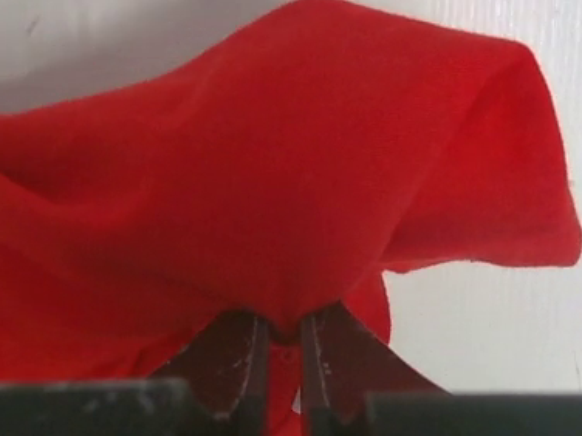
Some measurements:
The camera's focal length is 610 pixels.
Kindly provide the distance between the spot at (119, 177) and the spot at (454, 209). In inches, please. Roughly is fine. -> 3 inches.
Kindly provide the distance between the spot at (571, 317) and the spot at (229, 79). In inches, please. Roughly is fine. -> 8 inches.
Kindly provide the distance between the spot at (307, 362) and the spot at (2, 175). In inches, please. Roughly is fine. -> 4 inches.
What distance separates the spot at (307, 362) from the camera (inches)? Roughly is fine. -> 3 inches.
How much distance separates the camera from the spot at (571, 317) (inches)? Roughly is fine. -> 11 inches.
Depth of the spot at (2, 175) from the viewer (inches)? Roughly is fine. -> 6 inches.
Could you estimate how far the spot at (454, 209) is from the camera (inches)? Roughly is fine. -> 6 inches.
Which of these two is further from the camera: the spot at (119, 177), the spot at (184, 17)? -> The spot at (184, 17).
